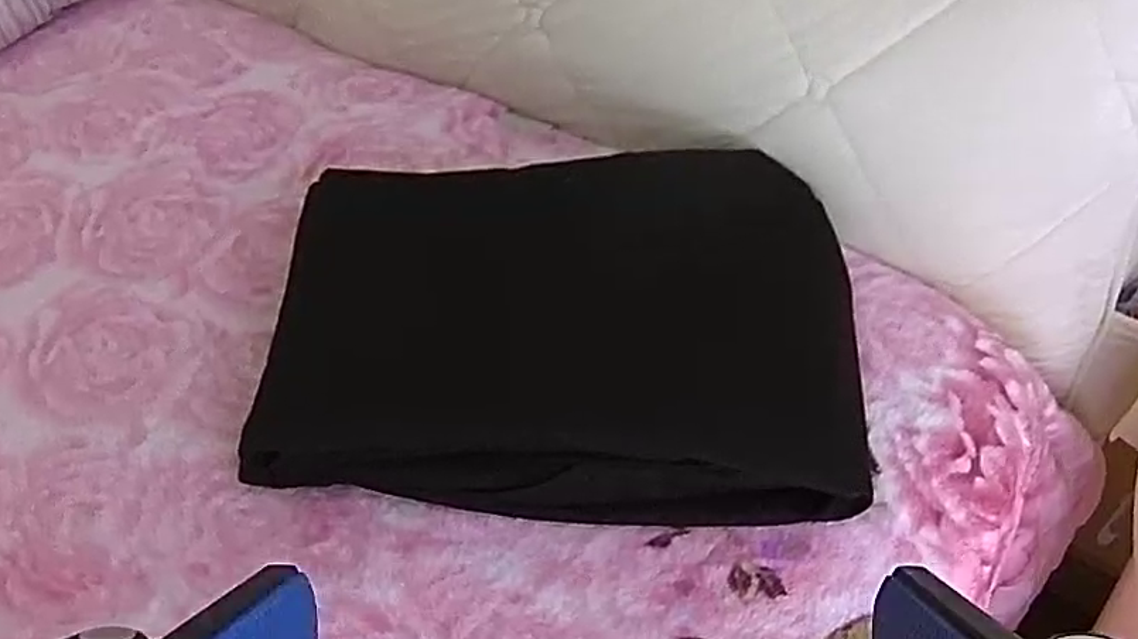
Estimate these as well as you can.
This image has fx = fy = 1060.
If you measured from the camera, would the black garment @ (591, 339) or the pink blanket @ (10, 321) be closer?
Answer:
The black garment
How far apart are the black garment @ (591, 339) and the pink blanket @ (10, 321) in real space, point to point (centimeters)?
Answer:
42.9 cm
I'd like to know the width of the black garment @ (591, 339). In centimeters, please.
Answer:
32.9 cm
